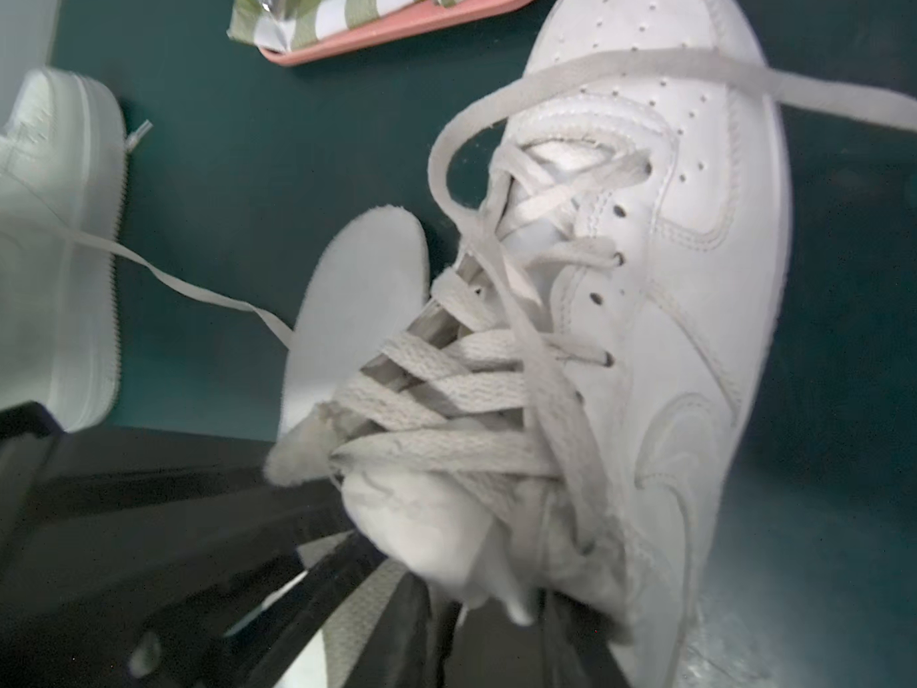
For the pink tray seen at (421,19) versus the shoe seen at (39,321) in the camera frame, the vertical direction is up.
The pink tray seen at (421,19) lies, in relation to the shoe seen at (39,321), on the right side of it in the image.
